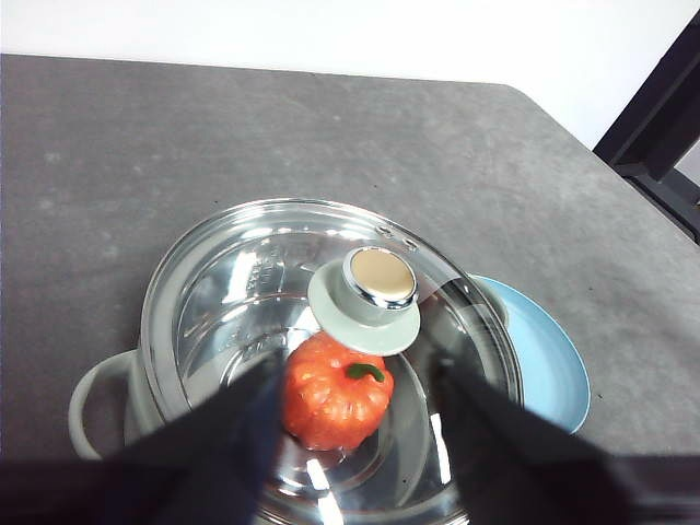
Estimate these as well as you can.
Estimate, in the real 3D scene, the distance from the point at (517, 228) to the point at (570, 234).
9.9 centimeters
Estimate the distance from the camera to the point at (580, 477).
6.2 centimeters
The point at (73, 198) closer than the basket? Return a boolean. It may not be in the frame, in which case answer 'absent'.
absent
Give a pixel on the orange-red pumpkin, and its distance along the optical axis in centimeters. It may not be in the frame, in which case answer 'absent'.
(333, 391), 31.9 centimeters
